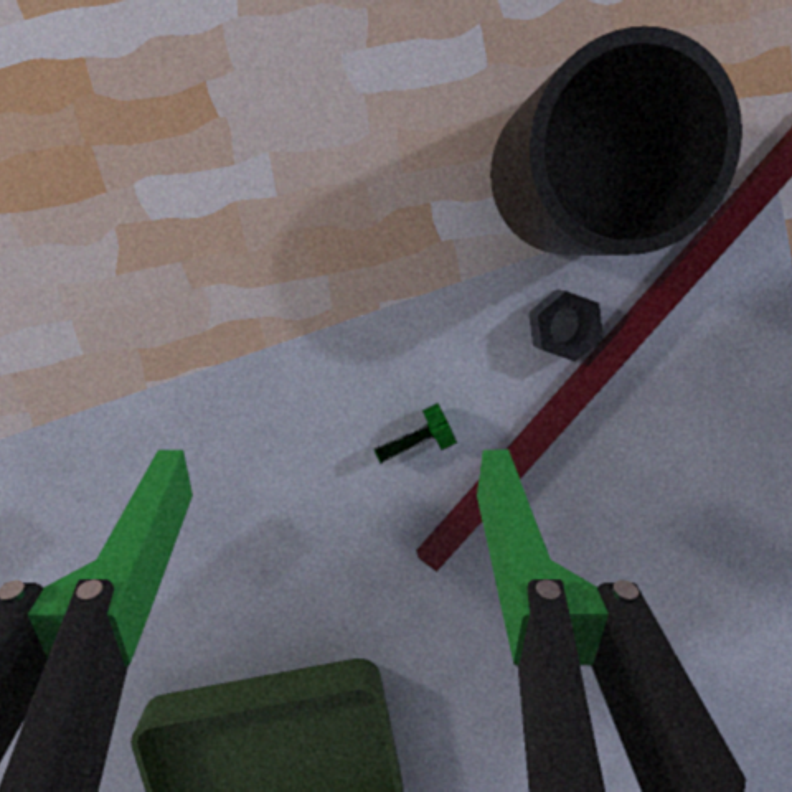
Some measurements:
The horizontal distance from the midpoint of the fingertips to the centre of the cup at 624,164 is 110 millimeters.
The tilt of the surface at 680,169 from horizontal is 89 degrees.
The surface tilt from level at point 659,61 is 90 degrees.
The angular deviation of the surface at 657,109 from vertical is 1 degree.
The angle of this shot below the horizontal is 77 degrees.
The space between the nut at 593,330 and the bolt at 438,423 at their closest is 36 millimeters.
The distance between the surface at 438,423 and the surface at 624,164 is 94 millimeters.
